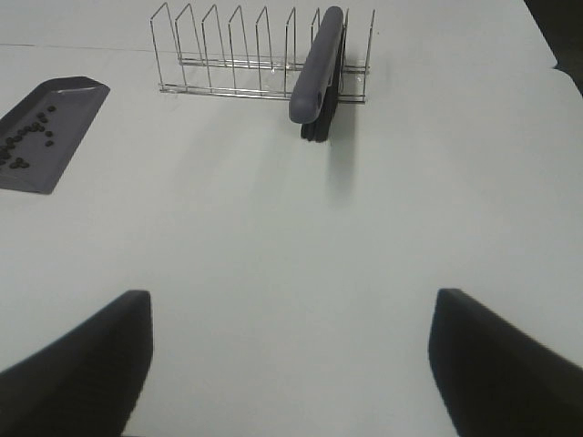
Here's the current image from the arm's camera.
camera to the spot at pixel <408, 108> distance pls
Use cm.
About 62 centimetres.
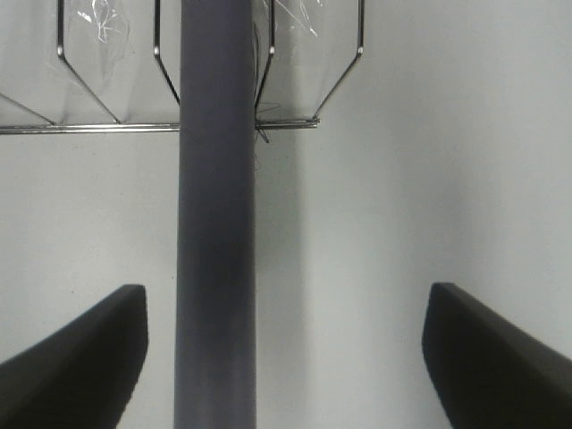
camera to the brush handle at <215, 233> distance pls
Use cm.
About 15 centimetres.
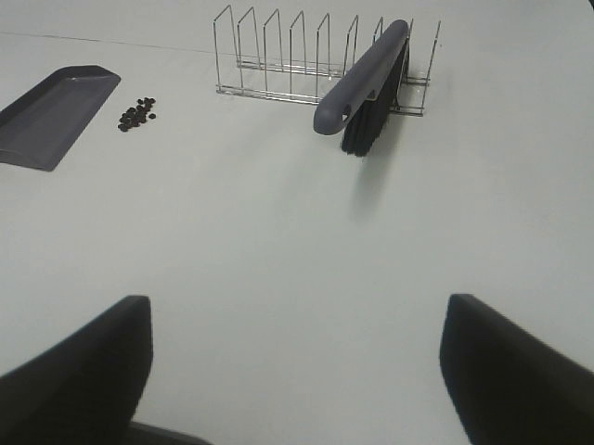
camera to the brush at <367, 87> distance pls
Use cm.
About 48 centimetres.
